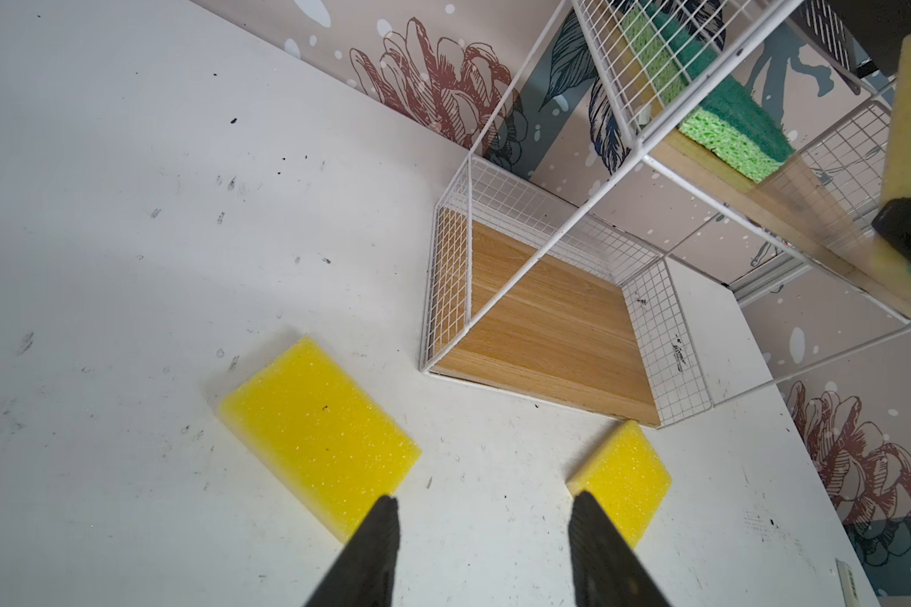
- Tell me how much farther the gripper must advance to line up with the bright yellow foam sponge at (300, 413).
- 128 mm
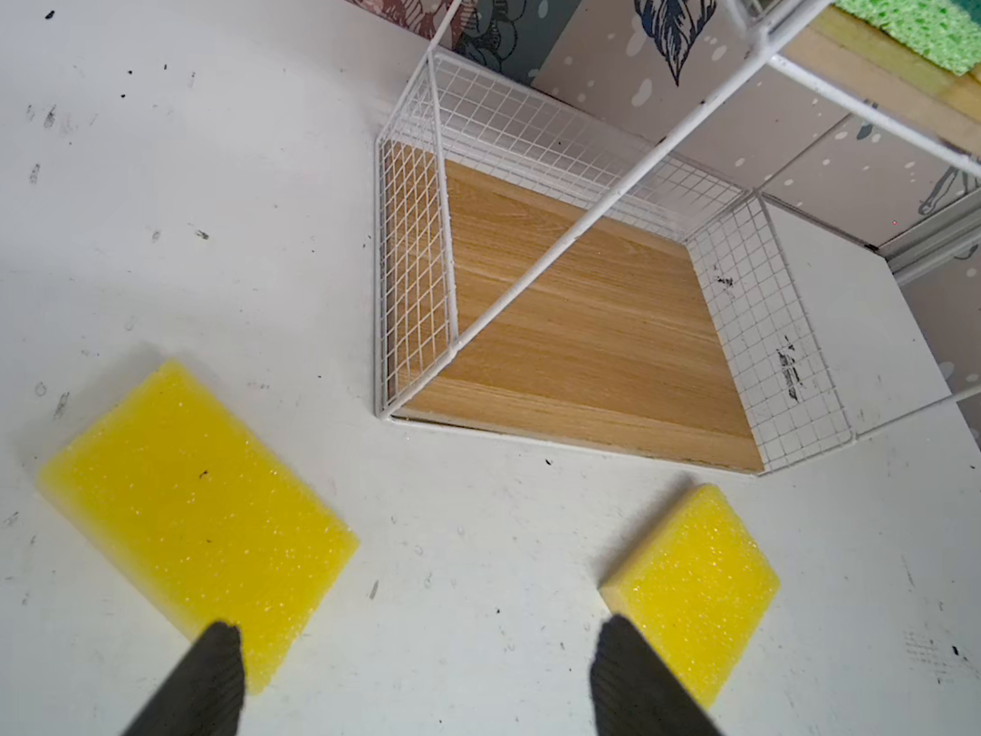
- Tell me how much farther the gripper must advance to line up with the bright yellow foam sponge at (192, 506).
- 125 mm
